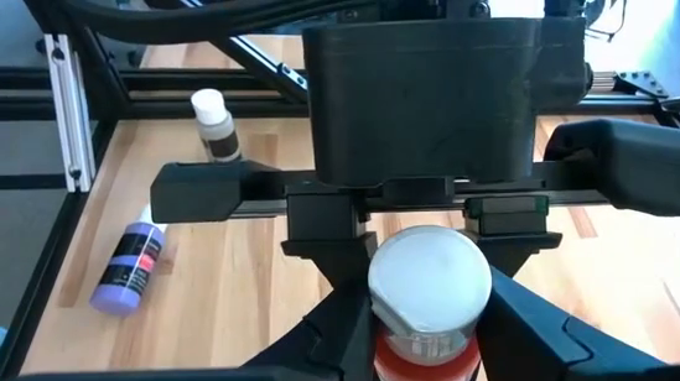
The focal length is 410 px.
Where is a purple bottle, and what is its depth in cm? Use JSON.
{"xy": [126, 262], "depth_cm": 33.8}
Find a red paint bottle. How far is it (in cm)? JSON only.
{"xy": [427, 359], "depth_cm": 9.4}
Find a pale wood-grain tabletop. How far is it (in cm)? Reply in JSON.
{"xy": [595, 285], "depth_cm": 41.0}
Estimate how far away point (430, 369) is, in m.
0.10
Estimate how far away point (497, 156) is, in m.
0.08
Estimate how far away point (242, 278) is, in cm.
37.5
